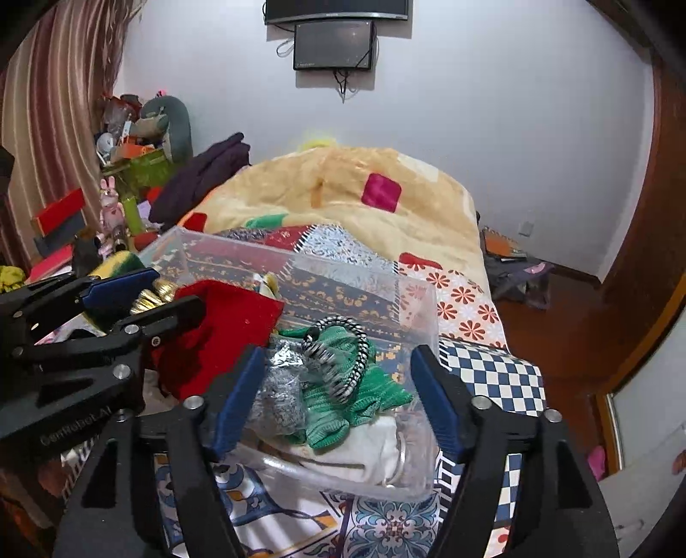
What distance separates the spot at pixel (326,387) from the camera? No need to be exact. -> The camera sees the spot at pixel (326,387) at a depth of 135 millimeters.
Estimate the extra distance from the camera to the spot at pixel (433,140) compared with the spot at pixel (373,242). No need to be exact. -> From the viewpoint, the spot at pixel (433,140) is farther than the spot at pixel (373,242) by approximately 686 millimeters.
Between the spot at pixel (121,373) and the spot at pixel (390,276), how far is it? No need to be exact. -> The distance separating the spot at pixel (390,276) and the spot at pixel (121,373) is roughly 191 millimeters.
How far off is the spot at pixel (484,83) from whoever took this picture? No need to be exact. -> The estimated depth of the spot at pixel (484,83) from the camera is 884 millimeters.
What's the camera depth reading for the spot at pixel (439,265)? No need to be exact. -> In camera coordinates, the spot at pixel (439,265) has a depth of 466 millimeters.
